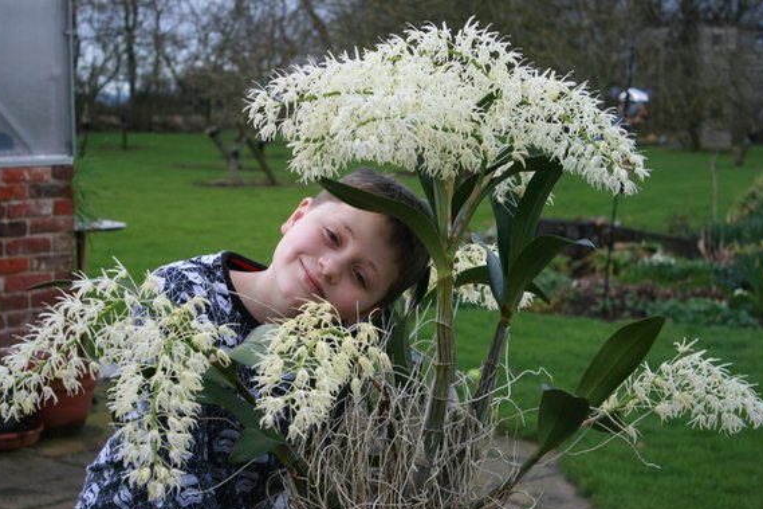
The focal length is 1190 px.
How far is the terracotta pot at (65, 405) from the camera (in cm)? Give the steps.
Edges: (85, 374), (58, 436)
Physical size ≈ 29.1 cm
Size in the image = √((85 − 58)² + (436 − 374)²) = 68 px
Depth = focal length × physical size / size in the image = 1190 × 29.1 / 68 = 509.2 cm
